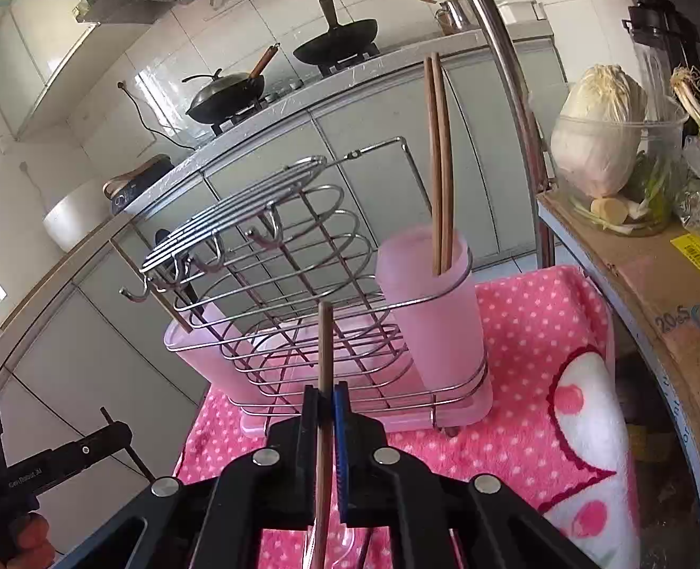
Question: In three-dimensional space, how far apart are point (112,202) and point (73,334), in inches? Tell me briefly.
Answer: Roughly 22.3in in a straight line.

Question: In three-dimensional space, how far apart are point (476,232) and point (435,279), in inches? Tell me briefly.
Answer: Roughly 37.2in in a straight line.

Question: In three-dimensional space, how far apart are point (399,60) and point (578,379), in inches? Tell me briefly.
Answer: Roughly 32.5in in a straight line.

